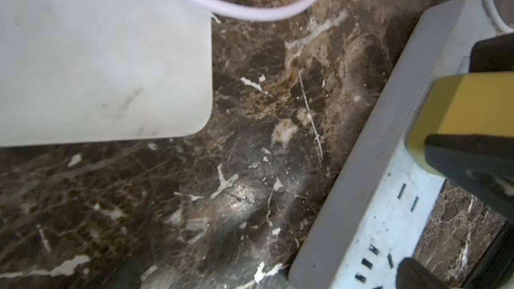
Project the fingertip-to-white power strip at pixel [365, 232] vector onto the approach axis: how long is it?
Roughly 2.1 cm.
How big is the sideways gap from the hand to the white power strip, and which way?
Right by 4.5 cm.
